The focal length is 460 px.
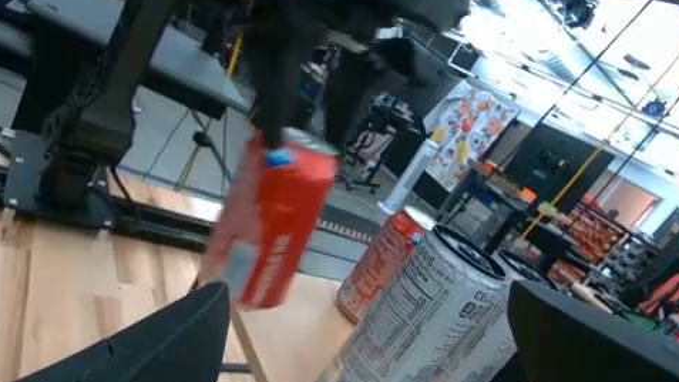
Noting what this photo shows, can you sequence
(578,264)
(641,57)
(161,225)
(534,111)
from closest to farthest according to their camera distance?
(161,225) < (578,264) < (641,57) < (534,111)

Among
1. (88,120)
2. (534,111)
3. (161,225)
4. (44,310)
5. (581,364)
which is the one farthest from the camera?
(534,111)

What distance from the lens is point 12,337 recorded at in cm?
40.3

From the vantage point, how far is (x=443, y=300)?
267 mm

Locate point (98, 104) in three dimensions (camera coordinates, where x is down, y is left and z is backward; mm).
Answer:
(-97, 273, -523)

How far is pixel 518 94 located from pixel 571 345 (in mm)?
5569

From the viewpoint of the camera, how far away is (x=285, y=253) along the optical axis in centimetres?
31.1

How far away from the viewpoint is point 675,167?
4.70 m

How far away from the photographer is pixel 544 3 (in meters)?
4.93

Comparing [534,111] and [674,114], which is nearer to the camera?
[674,114]

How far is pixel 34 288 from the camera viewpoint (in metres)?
0.47

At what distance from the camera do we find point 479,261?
0.930 feet

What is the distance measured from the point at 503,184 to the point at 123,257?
9.650 ft

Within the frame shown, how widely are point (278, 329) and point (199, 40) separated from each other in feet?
4.16

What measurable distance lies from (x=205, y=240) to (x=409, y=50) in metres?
0.48

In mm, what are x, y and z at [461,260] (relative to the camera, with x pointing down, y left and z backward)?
(41, -72, -273)

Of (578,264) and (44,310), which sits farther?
(578,264)

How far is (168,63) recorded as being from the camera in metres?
1.05

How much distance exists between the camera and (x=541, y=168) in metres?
2.84

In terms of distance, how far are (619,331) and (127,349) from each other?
8.0 cm

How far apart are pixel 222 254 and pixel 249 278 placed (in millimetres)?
24

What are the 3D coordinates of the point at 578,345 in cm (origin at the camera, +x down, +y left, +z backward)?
(2.8, -4.3, -8.1)

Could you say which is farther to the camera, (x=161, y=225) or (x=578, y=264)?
(x=578, y=264)
